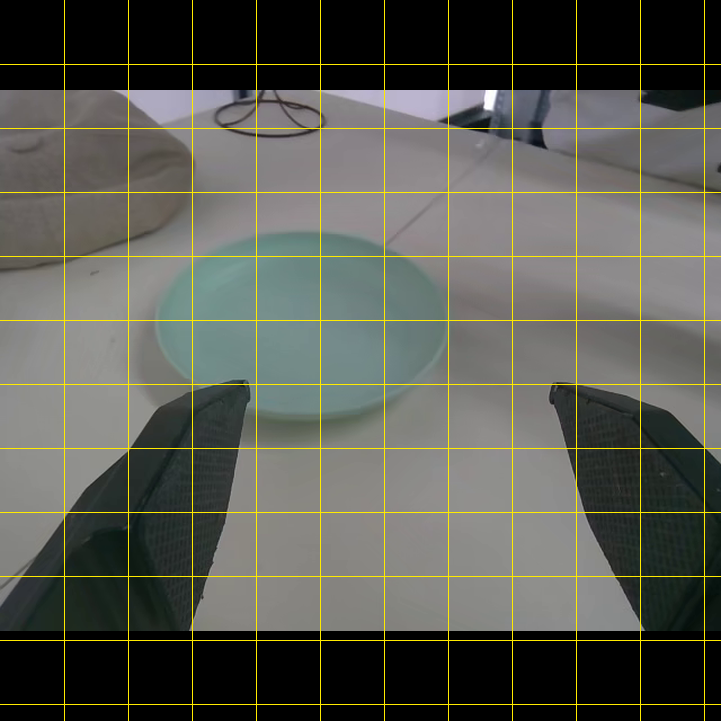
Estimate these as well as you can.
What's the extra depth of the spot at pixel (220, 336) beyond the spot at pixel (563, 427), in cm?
22.8 cm
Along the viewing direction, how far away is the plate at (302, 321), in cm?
34.8 cm
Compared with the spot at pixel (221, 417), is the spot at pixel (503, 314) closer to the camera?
No
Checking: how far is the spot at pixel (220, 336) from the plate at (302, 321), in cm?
6.3 cm
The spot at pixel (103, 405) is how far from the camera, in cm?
28.4 cm
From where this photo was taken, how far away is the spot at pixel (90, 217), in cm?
39.2 cm
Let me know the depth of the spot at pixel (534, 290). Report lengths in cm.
40.3 cm
